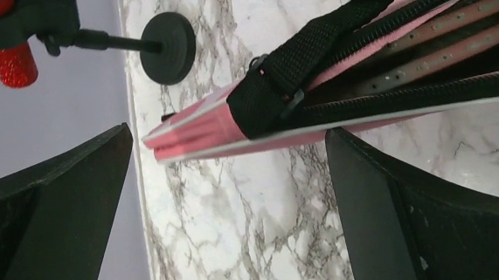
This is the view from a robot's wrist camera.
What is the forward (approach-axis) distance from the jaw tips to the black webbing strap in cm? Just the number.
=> 0.6
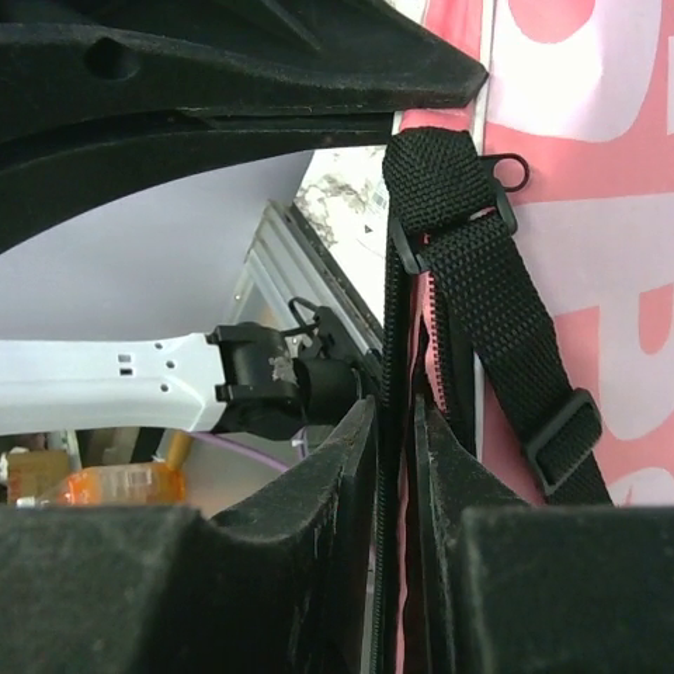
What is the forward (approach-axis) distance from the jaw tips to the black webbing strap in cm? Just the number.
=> 2.0
